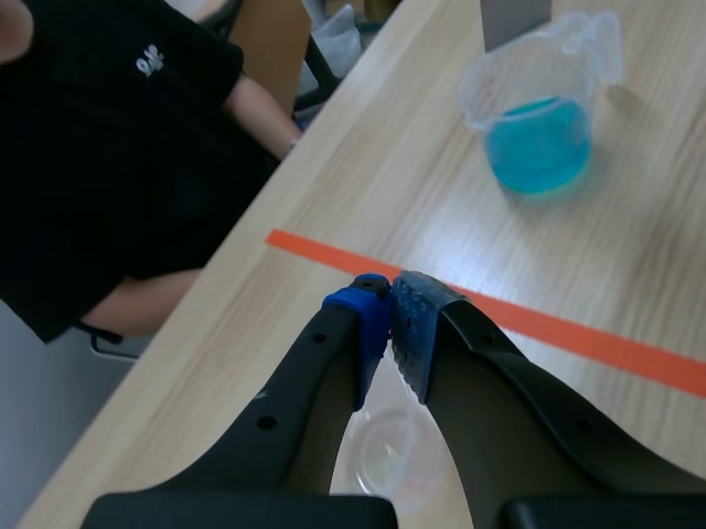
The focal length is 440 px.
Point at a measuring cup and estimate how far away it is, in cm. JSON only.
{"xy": [527, 93], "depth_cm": 35.0}
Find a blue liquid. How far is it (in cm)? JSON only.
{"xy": [537, 151], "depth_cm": 30.1}
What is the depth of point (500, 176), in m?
0.346
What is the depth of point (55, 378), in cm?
70.6
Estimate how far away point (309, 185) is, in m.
0.490
